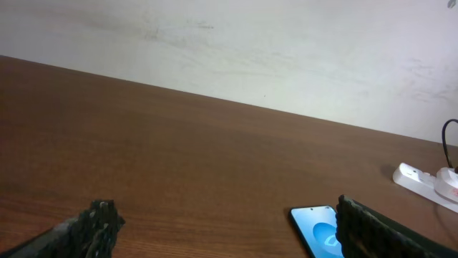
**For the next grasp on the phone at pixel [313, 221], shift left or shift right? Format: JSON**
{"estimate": "right"}

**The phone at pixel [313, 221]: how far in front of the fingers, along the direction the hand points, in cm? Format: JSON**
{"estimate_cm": 16.0}

